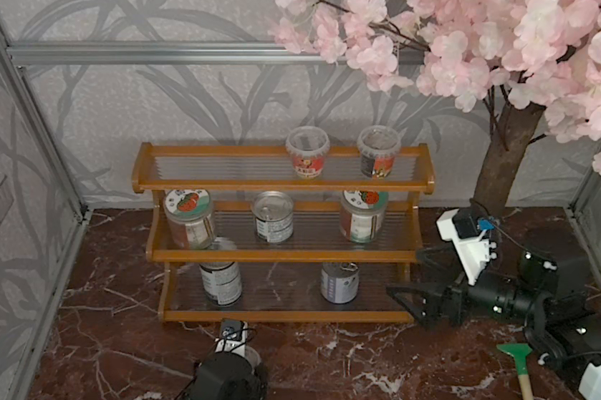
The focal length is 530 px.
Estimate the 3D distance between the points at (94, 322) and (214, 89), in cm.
51.8
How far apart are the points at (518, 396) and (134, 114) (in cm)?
91.6
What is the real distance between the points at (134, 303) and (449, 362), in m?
0.627
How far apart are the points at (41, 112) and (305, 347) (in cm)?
70.3
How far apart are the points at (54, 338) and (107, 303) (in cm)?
11.6
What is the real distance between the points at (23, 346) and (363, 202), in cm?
73.4
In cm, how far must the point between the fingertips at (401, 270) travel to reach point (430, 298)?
10.2
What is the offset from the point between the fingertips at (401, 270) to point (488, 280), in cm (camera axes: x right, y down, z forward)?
9.5, 1.0, -7.8
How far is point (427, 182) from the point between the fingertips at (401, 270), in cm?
18.7
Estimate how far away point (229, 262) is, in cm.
95.8
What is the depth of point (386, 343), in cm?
100.8
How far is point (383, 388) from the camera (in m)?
0.945
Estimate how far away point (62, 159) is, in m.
1.146
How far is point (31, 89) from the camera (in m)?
1.013
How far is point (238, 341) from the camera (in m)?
0.767
